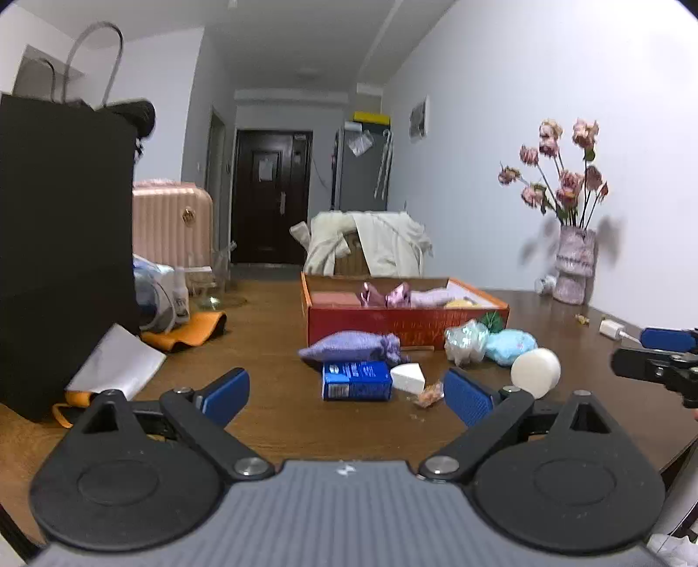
How far apart, point to point, are the point at (586, 97) and the point at (393, 389)? (in centimeters) 116
Could you check if the point at (504, 476) is closer to the camera than 2 centimetres? Return a boolean. false
What's the z-distance of the point at (393, 389) from the camera? (in centimeters) 37
